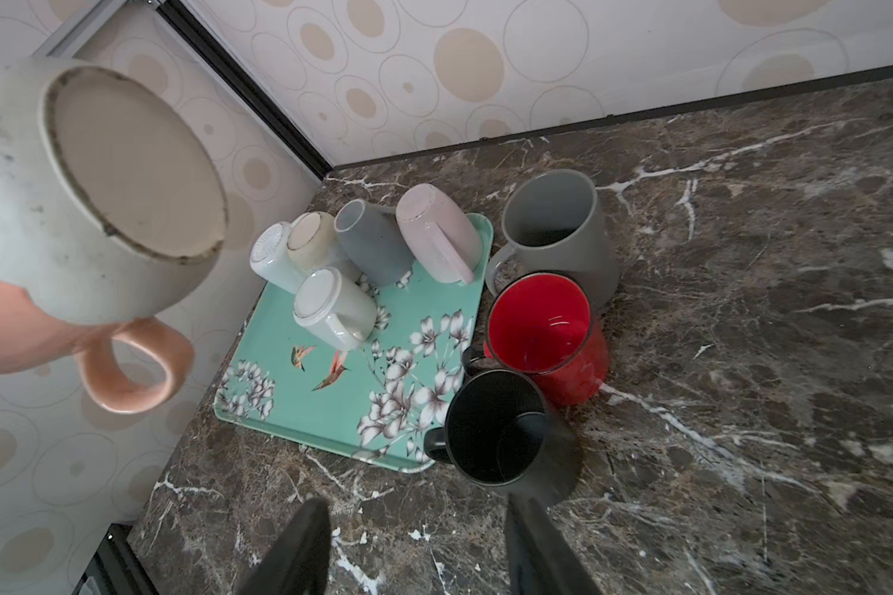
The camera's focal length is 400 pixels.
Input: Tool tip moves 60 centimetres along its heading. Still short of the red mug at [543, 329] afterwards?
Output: no
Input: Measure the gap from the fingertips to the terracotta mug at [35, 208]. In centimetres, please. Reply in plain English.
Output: The terracotta mug at [35, 208] sits 13.0 centimetres from the gripper's fingertips.
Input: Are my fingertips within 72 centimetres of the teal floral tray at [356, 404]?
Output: yes
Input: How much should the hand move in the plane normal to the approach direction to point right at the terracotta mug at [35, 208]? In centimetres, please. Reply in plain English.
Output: To line the gripper up with the terracotta mug at [35, 208] in its own frame, it should move 10.6 centimetres to the left and 5.6 centimetres up.
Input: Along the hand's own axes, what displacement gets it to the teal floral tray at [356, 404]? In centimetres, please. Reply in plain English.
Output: Using the gripper's own axes, the move from the fingertips to the teal floral tray at [356, 404] is 7.2 centimetres to the left, 25.6 centimetres down and 32.0 centimetres forward.
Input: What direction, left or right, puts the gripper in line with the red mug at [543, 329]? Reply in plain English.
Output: The side of the gripper that the red mug at [543, 329] is on is the right.
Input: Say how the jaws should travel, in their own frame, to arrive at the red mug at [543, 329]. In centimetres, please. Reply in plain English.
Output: In the tool frame, the offset from the fingertips to the red mug at [543, 329] is 12.7 centimetres to the right, 12.4 centimetres down and 26.9 centimetres forward.
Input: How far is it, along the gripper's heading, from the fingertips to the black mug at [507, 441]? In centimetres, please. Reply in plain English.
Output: Moving straight along its axis, the tool tip reaches the level of the black mug at [507, 441] after 20.6 centimetres.
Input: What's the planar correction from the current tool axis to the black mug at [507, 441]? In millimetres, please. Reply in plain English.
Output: The alignment correction needed for the black mug at [507, 441] in the end effector's frame is 86 millimetres to the right and 197 millimetres down.
